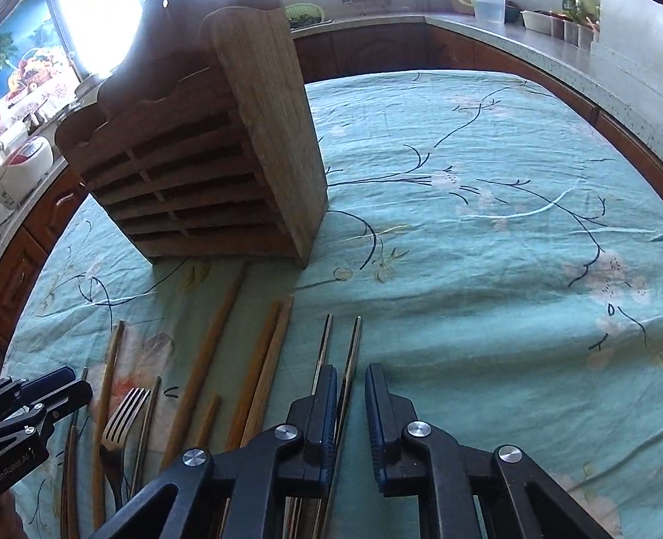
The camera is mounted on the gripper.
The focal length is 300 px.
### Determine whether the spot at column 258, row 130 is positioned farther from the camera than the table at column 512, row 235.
No.

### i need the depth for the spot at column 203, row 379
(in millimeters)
The depth is 132 mm.

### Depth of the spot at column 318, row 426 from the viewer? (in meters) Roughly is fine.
It's about 0.08 m away.

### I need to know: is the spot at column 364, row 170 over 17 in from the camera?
No.

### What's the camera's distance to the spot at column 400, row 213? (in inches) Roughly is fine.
Somewhere near 7 in.

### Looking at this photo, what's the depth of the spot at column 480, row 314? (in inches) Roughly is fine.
Around 5 in.

